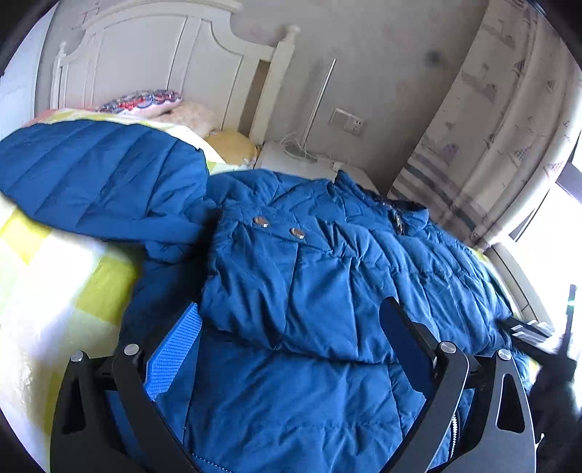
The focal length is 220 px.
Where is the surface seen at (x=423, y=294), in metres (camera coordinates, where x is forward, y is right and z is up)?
(0.182, 0.125, -0.050)

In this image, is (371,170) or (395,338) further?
(371,170)

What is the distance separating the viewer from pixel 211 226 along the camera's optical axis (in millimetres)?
181

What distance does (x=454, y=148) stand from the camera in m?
0.645

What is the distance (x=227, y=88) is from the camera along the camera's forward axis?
2.497ft

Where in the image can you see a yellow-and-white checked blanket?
[54,276]

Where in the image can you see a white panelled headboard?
(152, 61)

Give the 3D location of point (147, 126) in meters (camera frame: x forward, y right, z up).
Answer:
(0.195, -0.169, 0.135)

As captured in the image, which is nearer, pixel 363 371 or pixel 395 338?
pixel 395 338

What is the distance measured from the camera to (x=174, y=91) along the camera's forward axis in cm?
73.3

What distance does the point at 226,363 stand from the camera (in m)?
0.113

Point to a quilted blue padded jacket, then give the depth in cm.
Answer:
[312, 276], 15.0 cm

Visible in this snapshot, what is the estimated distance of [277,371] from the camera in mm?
117

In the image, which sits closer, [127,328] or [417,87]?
[127,328]

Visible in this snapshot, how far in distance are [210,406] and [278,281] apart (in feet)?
0.284

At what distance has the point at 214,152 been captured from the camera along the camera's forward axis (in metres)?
0.342

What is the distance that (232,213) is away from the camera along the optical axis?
0.160 meters

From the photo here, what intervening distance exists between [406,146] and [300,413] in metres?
1.191

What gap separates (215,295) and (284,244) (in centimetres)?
6.2

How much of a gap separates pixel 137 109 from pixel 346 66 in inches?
32.66
